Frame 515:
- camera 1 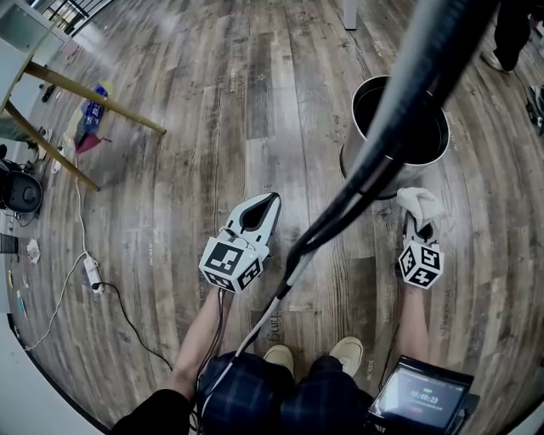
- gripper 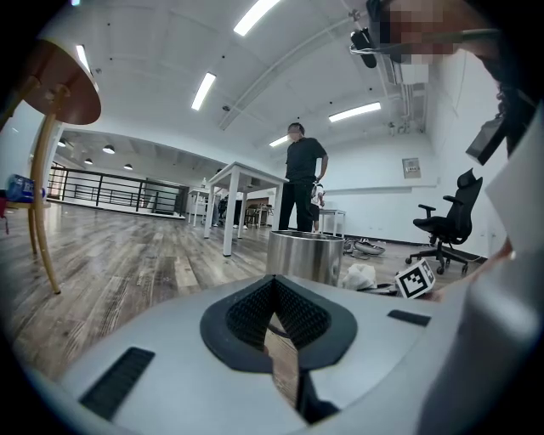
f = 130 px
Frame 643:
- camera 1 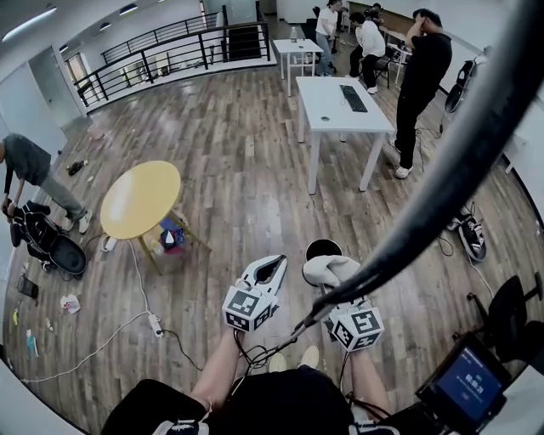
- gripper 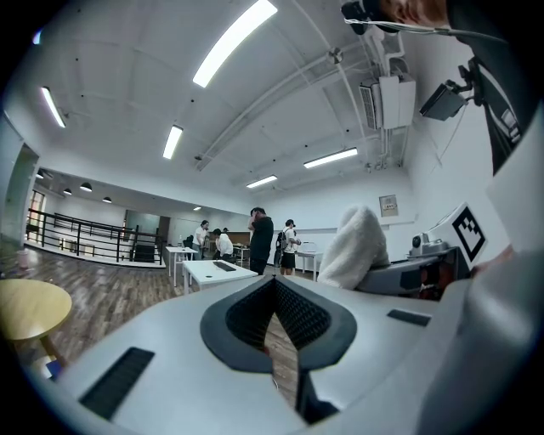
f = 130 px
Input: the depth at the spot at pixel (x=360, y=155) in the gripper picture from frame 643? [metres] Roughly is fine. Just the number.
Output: 2.8
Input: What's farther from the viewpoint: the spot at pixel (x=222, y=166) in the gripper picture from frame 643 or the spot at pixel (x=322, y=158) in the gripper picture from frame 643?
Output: spot at pixel (x=222, y=166) in the gripper picture from frame 643
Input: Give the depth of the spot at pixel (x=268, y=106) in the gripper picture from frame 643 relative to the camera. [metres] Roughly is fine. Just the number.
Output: 2.0
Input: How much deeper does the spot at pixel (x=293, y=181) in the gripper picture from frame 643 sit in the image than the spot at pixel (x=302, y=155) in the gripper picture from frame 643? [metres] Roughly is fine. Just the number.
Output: 1.1
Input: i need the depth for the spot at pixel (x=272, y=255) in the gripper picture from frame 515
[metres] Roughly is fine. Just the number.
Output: 0.3
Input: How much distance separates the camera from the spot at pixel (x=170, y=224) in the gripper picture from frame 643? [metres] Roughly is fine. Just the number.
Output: 5.1
